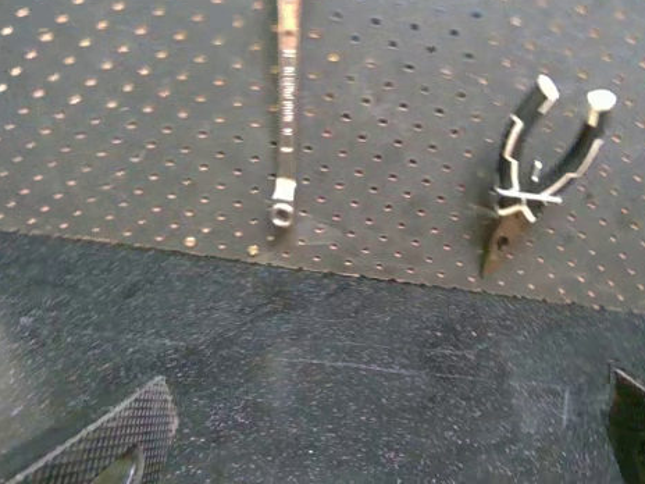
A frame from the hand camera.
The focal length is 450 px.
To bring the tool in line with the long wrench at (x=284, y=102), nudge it left.
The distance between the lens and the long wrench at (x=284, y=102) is 30.2 cm.
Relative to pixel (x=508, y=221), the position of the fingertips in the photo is lower.
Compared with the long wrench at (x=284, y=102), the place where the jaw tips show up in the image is lower.
